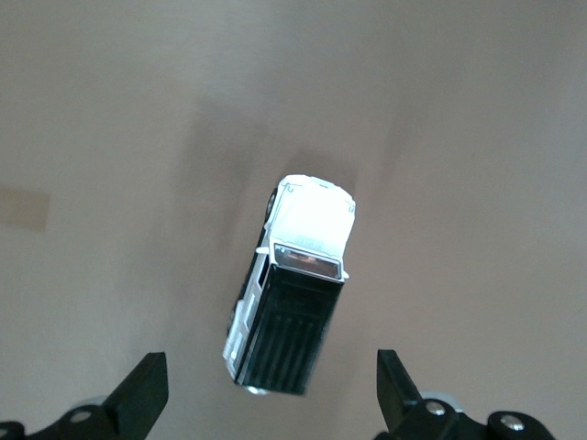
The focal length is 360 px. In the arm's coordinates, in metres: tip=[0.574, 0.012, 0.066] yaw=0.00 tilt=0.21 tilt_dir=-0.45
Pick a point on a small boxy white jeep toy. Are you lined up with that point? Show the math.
Small boxy white jeep toy: at (292, 289)
Where the gripper would land: (268, 334)
Gap right in the image: about 0.013 m
Gap up in the image: about 0.024 m
Image right, in the arm's axes = (cos(yaw), sin(yaw)) = (cos(0.00), sin(0.00)) = (1.000, 0.000)
Image up, in the arm's axes = (-sin(yaw), cos(yaw)) = (0.000, 1.000)
Move = gap right * image right + gap up * image up = 0.013 * (1.000, 0.000) + 0.024 * (0.000, 1.000) = (0.013, 0.024) m
New position = tip + move = (0.574, 0.012) + (0.013, 0.024) = (0.587, 0.036) m
Distance to move = sqrt(0.013^2 + 0.024^2) = 0.027 m
Lined up (within 0.02 m)? 0.027 >= 0.02, so no
